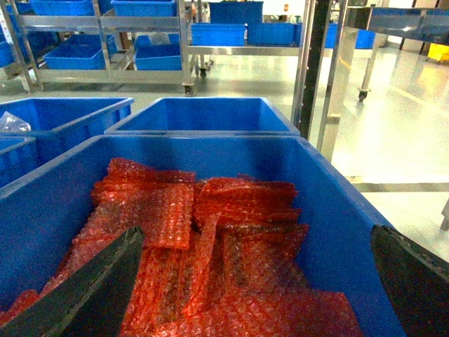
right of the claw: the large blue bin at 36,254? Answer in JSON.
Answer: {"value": false}
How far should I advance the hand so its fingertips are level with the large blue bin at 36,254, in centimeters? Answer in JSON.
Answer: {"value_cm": 13.4}
